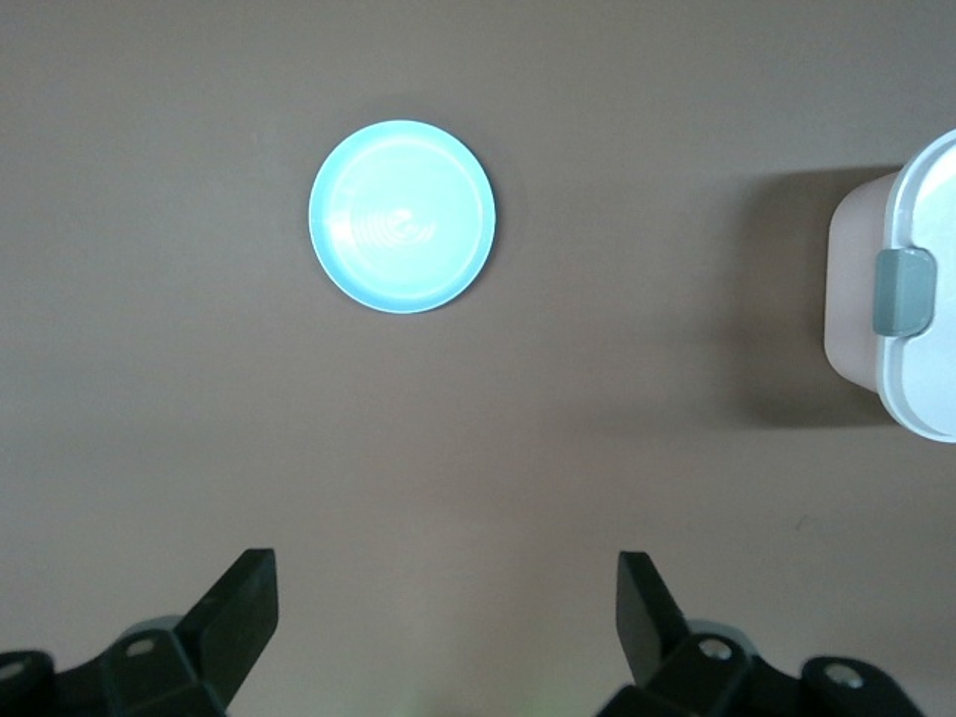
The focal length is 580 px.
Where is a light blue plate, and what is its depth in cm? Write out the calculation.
Location: (399, 202)
Endpoints: (402, 121), (402, 312)
Size in pixels = 312 − 121 = 191 px
True size ≈ 18.5 cm
Distance = focal length × true size / size in pixels = 580 × 18.5 / 191 = 56.2 cm
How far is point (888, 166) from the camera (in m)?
0.554
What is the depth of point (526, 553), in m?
0.639
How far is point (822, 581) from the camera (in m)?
0.627
